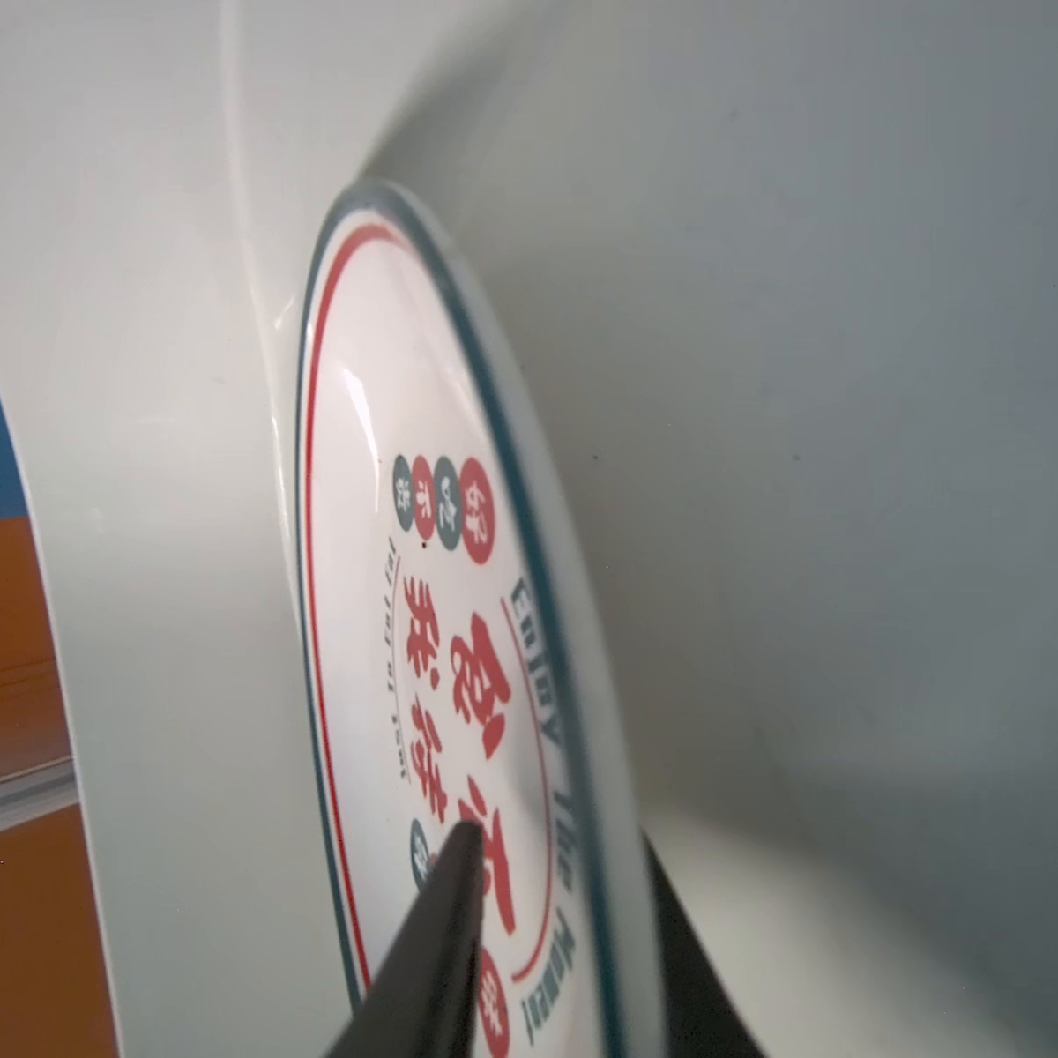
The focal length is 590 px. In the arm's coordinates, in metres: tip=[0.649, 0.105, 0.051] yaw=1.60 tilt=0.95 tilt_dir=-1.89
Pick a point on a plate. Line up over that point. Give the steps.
Plate: pixel (466, 721)
Going straight down, the gripper lands at: (642, 789)
Error right in the image ≈ -0.029 m
Error up in the image ≈ 0.007 m
Image right, in the arm's axes = (cos(yaw), sin(yaw)) = (cos(1.60), sin(1.60)) = (-0.029, 1.000)
Image up, in the arm's axes = (-sin(yaw), cos(yaw)) = (-1.000, -0.029)
Move = error right × image right + error up × image up = -0.029 × (-0.029, 1.000) + 0.007 × (-1.000, -0.029) = (-0.006, -0.029) m
New position = tip + move = (0.649, 0.105) + (-0.006, -0.029) = (0.643, 0.076) m
Length of the move = √((-0.006)² + (-0.029)²) = 0.030 m
Lined up before the move (within 0.02 m)? 0.030 ≥ 0.02, so no
